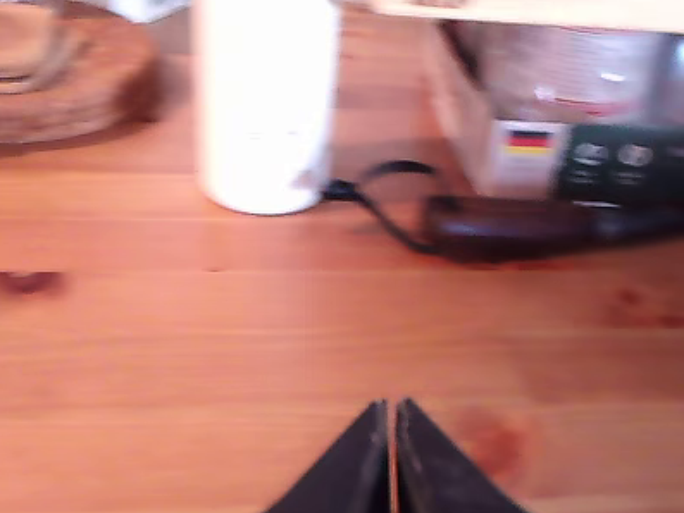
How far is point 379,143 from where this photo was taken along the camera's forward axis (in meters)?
0.53

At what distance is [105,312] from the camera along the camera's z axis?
1.208 ft

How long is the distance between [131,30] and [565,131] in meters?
0.32

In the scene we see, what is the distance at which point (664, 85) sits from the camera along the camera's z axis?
440 millimetres

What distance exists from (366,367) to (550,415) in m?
0.08

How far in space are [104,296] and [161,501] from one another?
125mm

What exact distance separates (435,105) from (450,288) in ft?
0.73

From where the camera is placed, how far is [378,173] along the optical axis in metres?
0.49

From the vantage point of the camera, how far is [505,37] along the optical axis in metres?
0.45

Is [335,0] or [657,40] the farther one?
[657,40]

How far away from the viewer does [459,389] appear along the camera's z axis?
34.0 cm

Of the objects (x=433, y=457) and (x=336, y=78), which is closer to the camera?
(x=433, y=457)

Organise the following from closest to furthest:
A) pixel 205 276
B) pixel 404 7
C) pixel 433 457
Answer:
pixel 433 457 → pixel 404 7 → pixel 205 276

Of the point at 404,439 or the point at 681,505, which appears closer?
the point at 404,439

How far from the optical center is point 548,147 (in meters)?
0.45

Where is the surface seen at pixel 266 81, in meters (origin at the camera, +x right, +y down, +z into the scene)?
(-0.039, -0.089, 0.400)

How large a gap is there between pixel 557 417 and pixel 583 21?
19.0cm

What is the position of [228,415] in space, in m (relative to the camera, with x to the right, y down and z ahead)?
(-0.046, 0.065, 0.320)

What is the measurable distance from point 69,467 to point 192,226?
6.58 inches

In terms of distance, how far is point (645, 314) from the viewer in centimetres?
39.3

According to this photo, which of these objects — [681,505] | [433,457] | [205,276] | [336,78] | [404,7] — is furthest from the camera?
[336,78]

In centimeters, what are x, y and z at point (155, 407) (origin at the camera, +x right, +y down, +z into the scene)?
(-7.6, 6.2, 32.2)

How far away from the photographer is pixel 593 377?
351 millimetres
